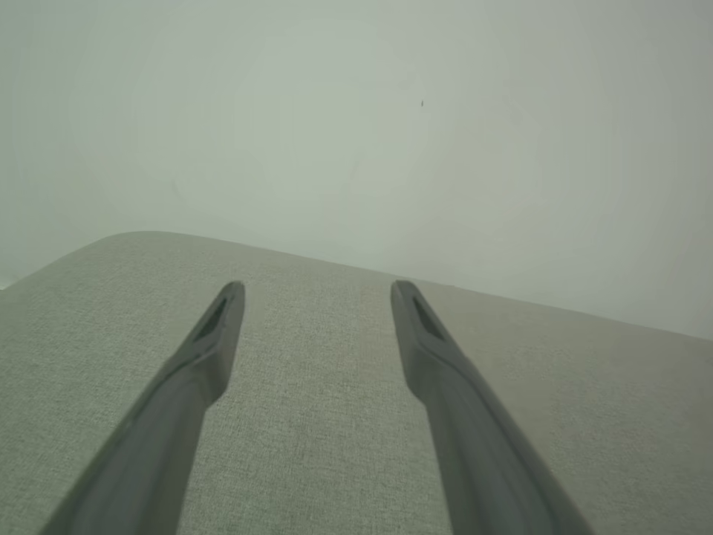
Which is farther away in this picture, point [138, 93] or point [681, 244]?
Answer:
point [681, 244]
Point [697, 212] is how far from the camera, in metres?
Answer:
0.707 m
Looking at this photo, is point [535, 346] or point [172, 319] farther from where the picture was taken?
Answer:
point [535, 346]
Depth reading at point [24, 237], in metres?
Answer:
0.643 m
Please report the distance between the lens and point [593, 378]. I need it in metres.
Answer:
0.382 m
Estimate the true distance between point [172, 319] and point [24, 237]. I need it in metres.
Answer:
0.611 m
